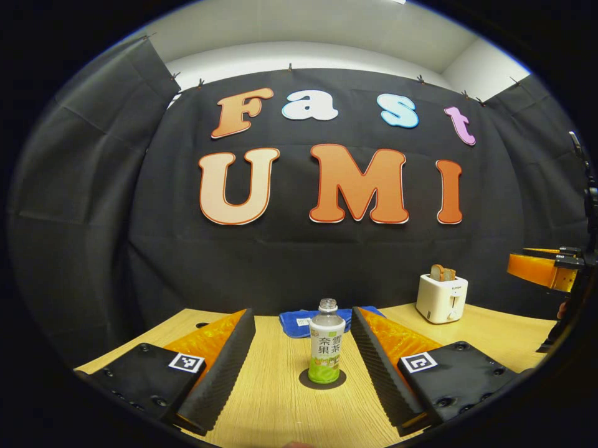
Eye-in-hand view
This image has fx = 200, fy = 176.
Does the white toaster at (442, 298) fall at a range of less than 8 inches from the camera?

nope

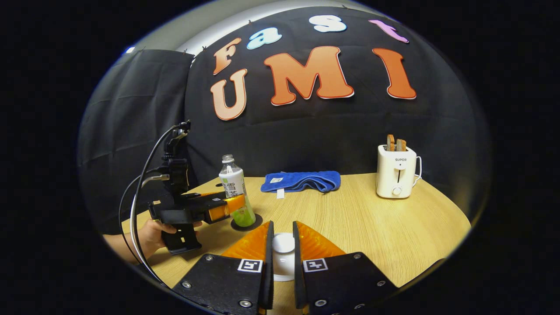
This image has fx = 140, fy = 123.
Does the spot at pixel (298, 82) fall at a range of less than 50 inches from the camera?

yep

